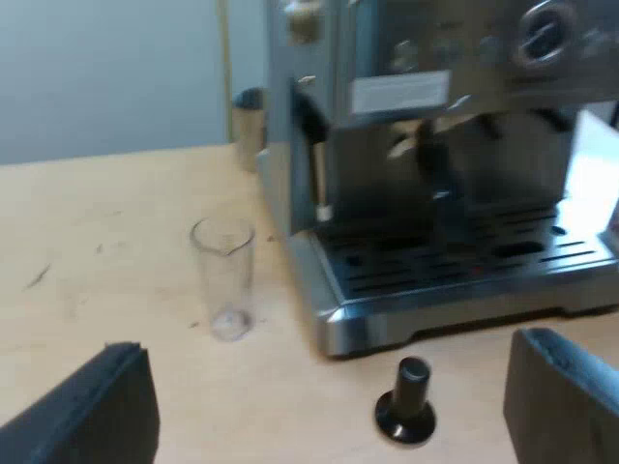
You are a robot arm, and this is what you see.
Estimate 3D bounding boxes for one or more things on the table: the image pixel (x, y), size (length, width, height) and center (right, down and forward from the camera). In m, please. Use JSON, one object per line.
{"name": "black tamper", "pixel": [403, 414], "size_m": [0.047, 0.033, 0.067], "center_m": [0.076, 0.131, 0.451]}
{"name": "clear glass cup", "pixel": [223, 248], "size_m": [0.050, 0.048, 0.112], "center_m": [-0.074, 0.047, 0.520]}

